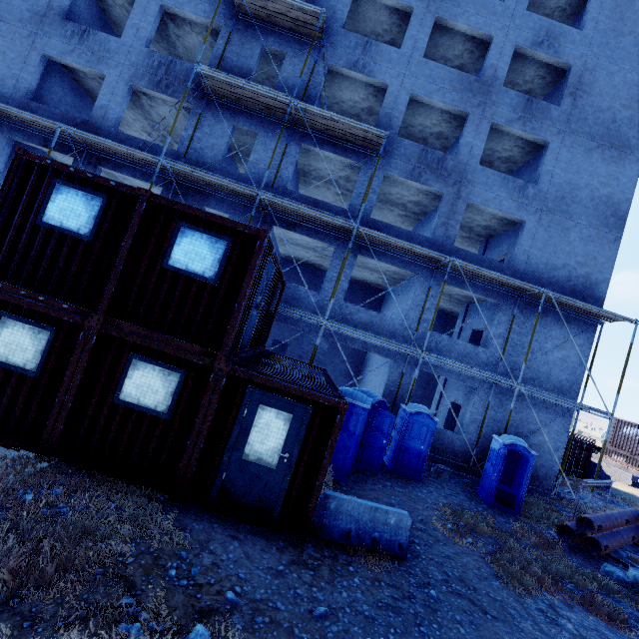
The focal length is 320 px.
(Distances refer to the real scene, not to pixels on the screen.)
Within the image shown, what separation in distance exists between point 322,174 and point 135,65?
31.5ft

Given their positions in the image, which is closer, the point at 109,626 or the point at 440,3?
the point at 109,626

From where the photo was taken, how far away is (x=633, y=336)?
12.9 metres

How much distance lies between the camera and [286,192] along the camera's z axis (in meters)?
14.3

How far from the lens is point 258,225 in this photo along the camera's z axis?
547 inches

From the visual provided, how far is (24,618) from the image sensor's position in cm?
321

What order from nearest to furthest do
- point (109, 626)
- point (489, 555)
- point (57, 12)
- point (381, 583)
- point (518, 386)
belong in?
point (109, 626) → point (381, 583) → point (489, 555) → point (518, 386) → point (57, 12)

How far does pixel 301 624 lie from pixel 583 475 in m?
25.4

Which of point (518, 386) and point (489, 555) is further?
point (518, 386)

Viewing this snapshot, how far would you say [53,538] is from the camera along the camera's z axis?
420 centimetres

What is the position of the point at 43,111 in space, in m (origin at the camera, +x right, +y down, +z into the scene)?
(-12.06, -9.09, 13.95)

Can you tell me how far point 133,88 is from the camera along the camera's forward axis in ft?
47.4

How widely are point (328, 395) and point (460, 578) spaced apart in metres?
4.40

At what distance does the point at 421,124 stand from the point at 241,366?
677 inches

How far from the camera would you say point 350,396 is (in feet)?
30.7

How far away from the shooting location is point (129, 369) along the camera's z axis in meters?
5.87

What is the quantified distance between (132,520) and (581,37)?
2496 cm

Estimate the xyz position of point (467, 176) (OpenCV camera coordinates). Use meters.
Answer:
(6.83, -6.60, 14.71)

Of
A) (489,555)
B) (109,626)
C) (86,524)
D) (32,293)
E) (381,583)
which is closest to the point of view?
(109,626)

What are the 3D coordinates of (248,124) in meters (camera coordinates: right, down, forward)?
(-3.21, -8.77, 14.35)

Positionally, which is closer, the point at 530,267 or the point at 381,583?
the point at 381,583

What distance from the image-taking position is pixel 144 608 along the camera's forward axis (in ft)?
12.1

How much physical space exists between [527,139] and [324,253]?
11.1 m
